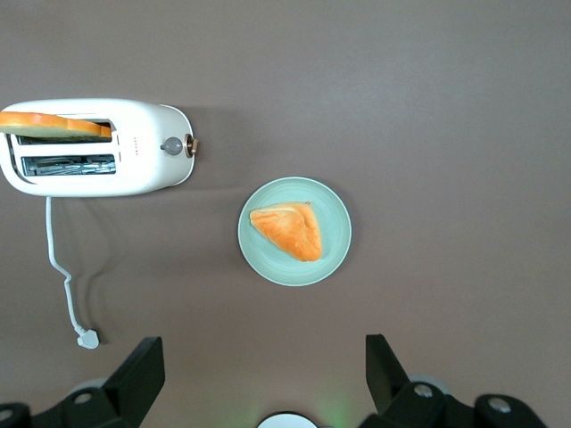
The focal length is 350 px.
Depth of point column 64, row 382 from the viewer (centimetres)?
70.7
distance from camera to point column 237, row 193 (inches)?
24.2
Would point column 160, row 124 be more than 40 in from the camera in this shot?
no
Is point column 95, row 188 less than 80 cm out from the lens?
yes
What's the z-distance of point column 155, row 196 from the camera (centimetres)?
62.0
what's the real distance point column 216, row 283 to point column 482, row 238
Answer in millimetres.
495
